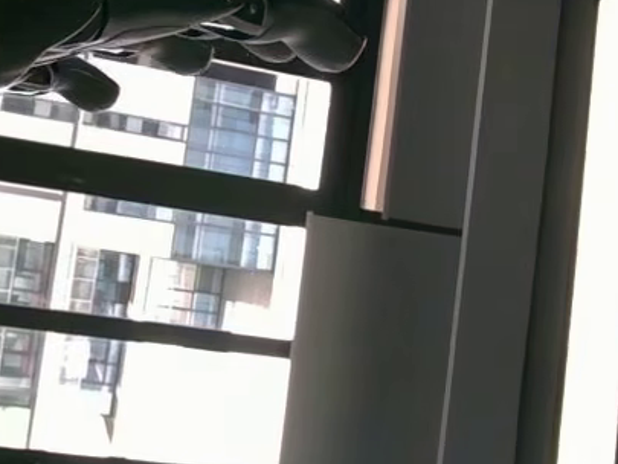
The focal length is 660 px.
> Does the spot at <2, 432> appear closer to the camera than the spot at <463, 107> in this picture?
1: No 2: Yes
2
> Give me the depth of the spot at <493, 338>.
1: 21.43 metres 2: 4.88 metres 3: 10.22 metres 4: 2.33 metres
4
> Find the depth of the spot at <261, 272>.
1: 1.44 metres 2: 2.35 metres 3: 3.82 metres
2
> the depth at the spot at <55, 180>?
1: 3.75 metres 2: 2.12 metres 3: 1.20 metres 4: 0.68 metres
2
